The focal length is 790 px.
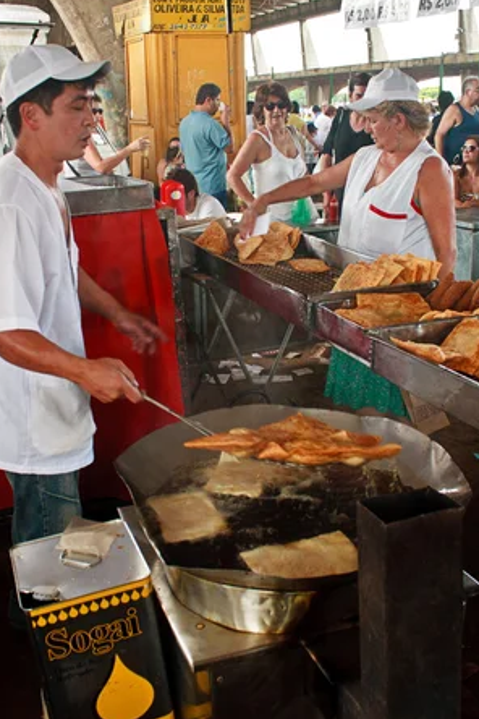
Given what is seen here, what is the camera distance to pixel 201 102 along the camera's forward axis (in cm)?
813

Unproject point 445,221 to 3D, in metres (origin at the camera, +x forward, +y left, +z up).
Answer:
(3.81, -0.99, 0.67)

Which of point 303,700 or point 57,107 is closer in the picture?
point 303,700

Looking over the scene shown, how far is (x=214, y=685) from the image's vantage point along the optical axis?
1.78 m

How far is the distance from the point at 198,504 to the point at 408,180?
2.24 meters

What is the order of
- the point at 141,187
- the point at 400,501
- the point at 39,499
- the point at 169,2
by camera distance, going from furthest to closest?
the point at 169,2 → the point at 141,187 → the point at 39,499 → the point at 400,501

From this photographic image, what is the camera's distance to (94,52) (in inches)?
515

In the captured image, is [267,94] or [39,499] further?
[267,94]

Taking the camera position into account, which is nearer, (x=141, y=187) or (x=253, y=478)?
(x=253, y=478)

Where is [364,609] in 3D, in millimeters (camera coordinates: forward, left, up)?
(1478, -232, -463)

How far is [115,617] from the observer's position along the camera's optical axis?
5.94ft

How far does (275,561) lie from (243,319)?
16.7 feet

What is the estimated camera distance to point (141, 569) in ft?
6.20

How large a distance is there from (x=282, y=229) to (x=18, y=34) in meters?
6.69

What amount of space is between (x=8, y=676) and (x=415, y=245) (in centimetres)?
269

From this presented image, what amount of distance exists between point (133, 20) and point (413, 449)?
11.2 meters

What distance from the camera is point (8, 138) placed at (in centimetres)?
617

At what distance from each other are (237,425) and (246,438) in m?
0.35

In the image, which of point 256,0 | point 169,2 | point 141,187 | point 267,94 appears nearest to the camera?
point 141,187

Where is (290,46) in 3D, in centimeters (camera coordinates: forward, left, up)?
(2606, -169, 1038)

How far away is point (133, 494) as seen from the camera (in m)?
2.29

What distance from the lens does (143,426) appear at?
444cm

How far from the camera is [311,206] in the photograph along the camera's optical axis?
7.38 metres
